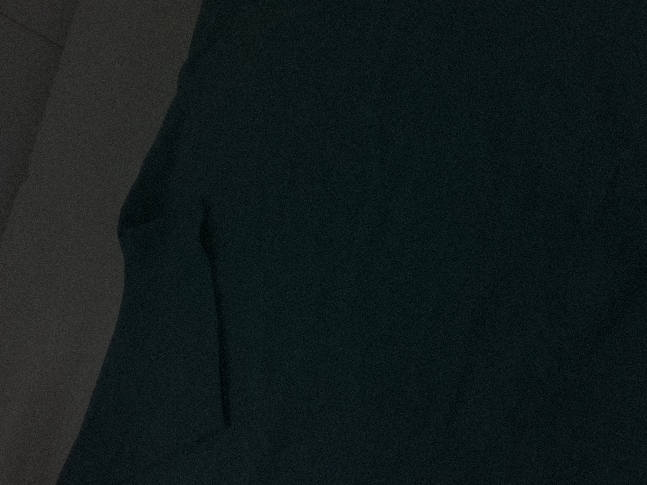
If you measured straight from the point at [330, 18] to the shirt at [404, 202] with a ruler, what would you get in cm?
18.1
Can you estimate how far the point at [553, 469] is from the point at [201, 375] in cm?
24.2
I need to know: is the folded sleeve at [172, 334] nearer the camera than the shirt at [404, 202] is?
nope
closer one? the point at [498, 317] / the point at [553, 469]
point at [553, 469]
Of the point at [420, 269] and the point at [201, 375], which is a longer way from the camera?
point at [201, 375]
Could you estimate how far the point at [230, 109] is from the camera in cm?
50.0
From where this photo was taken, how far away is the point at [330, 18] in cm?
44.5
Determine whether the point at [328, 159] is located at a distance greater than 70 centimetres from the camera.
nope
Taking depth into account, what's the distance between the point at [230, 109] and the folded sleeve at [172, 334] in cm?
18.6
